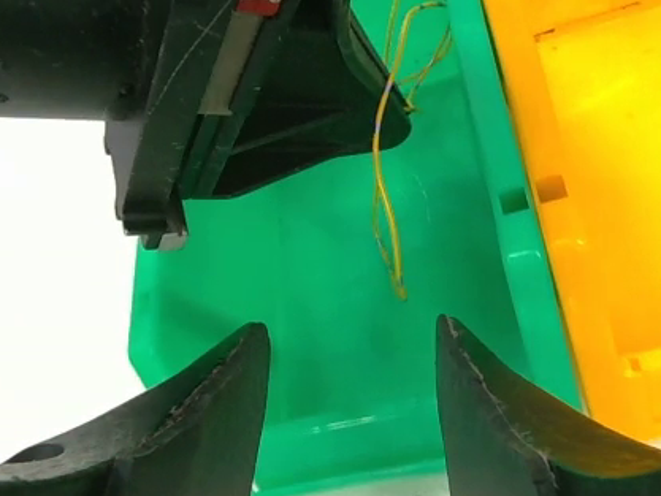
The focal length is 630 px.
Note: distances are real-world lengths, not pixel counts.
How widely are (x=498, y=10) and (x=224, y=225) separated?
121 mm

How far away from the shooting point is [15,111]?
0.126m

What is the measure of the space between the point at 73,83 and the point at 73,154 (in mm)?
253

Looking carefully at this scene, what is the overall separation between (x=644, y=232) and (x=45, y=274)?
279 mm

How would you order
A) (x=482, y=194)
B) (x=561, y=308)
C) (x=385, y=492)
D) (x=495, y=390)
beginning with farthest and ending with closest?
1. (x=482, y=194)
2. (x=385, y=492)
3. (x=561, y=308)
4. (x=495, y=390)

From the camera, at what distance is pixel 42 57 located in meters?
0.115

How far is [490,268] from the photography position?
229mm

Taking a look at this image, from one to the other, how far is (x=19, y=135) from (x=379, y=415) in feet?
1.002

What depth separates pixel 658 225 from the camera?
210 millimetres

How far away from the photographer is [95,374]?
28.5 centimetres

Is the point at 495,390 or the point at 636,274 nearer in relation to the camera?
the point at 495,390

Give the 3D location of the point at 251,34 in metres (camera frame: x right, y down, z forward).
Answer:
(-0.014, -0.039, 0.115)

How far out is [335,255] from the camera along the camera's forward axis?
25.9 cm

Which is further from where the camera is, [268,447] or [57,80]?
[268,447]

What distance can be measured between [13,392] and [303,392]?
151 mm

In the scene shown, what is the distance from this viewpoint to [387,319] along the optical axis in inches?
9.37

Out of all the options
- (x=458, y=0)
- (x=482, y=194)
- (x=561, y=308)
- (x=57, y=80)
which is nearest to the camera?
(x=57, y=80)

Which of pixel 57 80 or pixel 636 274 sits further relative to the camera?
pixel 636 274

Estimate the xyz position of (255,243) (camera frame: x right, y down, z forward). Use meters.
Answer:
(-0.029, -0.002, 0.254)

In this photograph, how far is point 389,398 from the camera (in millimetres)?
225

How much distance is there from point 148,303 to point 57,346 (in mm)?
138

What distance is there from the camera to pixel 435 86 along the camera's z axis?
0.274 meters

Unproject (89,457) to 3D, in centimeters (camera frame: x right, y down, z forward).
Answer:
(-2.7, 2.4, 7.3)
